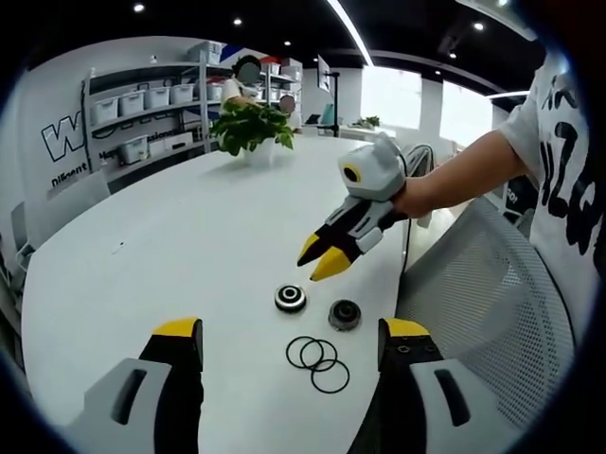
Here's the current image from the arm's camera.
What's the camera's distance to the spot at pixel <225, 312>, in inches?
9.9 inches
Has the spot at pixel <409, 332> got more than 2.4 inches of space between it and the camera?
yes
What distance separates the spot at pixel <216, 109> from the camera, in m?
2.441 metres
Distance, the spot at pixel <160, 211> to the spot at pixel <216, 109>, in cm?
275.2 centimetres
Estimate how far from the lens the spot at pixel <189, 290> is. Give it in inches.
10.9 inches
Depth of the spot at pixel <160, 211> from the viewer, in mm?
503 millimetres
